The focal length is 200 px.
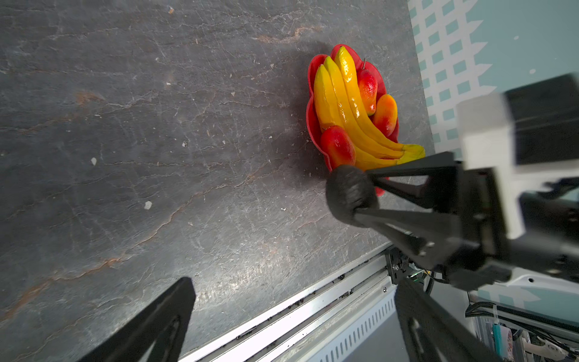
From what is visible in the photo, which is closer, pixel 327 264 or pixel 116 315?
pixel 116 315

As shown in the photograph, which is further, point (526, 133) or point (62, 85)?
point (62, 85)

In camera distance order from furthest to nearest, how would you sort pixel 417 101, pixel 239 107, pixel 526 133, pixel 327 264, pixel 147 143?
1. pixel 417 101
2. pixel 327 264
3. pixel 239 107
4. pixel 147 143
5. pixel 526 133

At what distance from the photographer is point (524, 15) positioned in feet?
1.672

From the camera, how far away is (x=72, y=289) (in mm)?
175

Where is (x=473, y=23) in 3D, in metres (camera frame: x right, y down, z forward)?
(0.532, -0.415, 0.590)

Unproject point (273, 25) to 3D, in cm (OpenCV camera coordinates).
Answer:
(-3.1, -23.4, 33.7)

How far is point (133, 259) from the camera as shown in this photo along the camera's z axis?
0.655 ft

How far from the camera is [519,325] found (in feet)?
1.749

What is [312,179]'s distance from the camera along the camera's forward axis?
0.342 m

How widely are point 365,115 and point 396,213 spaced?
0.249 metres

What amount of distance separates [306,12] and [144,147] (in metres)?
0.366

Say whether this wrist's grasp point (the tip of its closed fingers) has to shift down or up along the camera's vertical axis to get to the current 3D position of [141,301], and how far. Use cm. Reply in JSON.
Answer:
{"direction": "down", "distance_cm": 6.5}

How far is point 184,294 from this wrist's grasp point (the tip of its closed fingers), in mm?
46

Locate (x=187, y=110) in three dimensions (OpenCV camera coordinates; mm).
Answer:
(-126, -74, 246)

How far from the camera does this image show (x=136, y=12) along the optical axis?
0.748 feet

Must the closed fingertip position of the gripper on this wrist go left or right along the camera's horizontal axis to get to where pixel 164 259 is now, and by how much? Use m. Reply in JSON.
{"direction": "left", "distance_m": 0.134}

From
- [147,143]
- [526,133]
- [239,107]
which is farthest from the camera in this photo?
[239,107]

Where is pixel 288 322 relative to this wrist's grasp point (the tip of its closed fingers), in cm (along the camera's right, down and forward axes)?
(-0.4, 14.1, 19.0)

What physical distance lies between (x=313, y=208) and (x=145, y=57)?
287mm

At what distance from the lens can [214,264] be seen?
0.240 metres

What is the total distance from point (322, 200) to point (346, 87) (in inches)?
7.20

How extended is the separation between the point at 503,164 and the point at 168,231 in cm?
27.9

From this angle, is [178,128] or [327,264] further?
[327,264]

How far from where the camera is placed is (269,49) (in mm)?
326

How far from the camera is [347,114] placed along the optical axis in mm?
351

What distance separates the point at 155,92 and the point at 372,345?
1.615 ft
